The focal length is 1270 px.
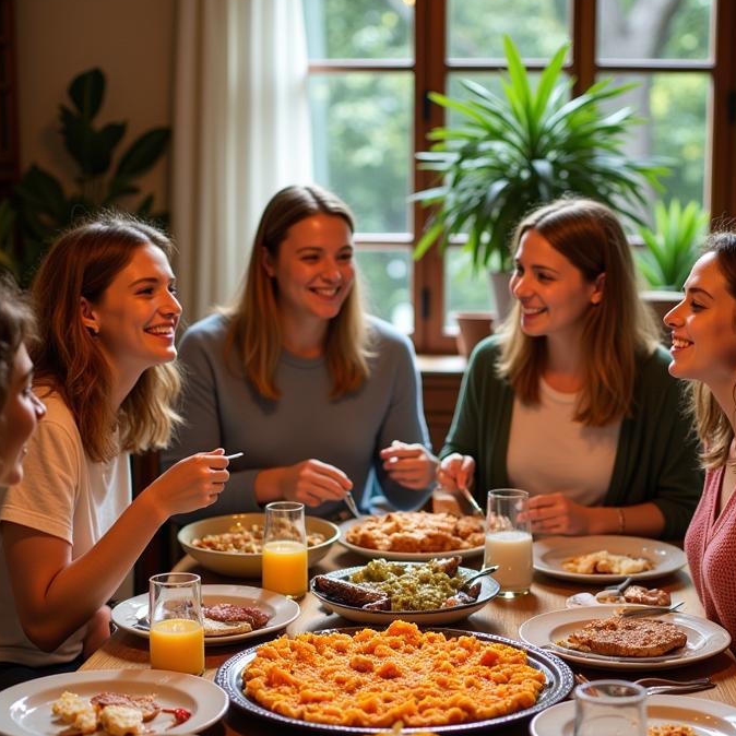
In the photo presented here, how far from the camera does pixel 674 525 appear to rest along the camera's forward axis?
8.44 ft

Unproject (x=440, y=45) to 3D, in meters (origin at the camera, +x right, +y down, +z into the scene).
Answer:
(0.27, -1.17, 4.69)

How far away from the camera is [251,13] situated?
180 inches

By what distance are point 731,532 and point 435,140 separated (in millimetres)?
2984

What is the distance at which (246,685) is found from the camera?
5.24ft

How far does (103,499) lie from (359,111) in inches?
110

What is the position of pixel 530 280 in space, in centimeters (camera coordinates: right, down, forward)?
(36, -19, 281)

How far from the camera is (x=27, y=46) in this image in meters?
4.74

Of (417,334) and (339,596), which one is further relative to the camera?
(417,334)

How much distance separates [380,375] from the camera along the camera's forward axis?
3134 mm

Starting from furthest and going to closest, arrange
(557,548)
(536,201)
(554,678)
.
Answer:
(536,201), (557,548), (554,678)

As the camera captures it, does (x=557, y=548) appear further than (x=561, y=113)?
No

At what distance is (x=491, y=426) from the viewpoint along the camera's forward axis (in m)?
2.87

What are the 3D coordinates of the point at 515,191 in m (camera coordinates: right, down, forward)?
(0.49, -0.58, 4.23)

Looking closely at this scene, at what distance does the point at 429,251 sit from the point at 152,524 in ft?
9.80

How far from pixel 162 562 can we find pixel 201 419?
0.81 meters

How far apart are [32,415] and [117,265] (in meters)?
0.80

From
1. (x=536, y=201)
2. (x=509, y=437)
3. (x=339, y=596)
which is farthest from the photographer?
(x=536, y=201)

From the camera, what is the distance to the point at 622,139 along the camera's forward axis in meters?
4.78

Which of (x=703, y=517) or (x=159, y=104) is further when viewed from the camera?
(x=159, y=104)

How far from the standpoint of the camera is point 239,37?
459 cm

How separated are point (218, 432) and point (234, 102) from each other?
6.32 ft

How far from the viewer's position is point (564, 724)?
147 cm
